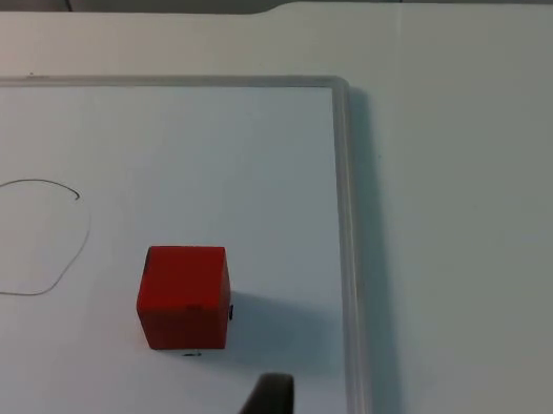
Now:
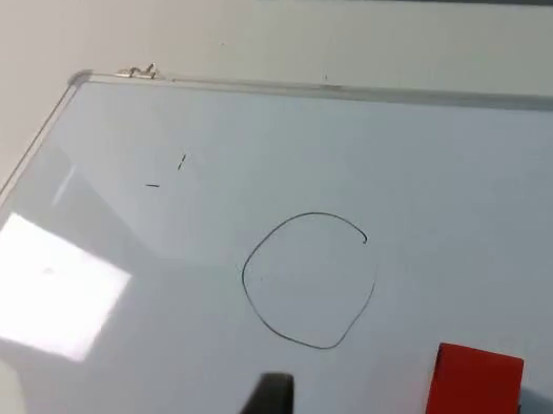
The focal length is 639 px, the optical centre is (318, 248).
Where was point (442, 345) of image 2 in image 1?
[150, 248]
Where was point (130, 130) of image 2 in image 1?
out of view
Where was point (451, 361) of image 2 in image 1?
[159, 258]
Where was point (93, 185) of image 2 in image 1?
out of view
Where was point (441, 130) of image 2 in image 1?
[148, 106]
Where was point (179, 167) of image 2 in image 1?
out of view
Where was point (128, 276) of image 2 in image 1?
out of view
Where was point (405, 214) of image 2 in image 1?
[117, 172]
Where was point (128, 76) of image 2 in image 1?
out of view
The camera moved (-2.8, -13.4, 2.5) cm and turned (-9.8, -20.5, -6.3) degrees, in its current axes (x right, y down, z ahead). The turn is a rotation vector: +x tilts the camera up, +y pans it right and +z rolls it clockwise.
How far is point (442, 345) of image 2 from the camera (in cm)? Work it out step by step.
Match in image 1: (150, 248)
Lens distortion: small
Without the rotation = (150, 248) rotated by (9.8, 20.5, 6.3) degrees = (389, 132)
Parallax in y = 132 - 345 = -213 px
Pixels from centre = 132 - 248 = -116 px
Depth = (focal length * move down - pixels from centre * move ahead) / parallax = (639 * (-13.4) - (-116) * 2.5) / (-213) = (-8562.6 - (-290)) / (-213) = -8272.6 / (-213) = 38.8 cm
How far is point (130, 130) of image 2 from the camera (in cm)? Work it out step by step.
Match in image 1: out of view, so can't triangulate
Depth ~ 62.9 cm
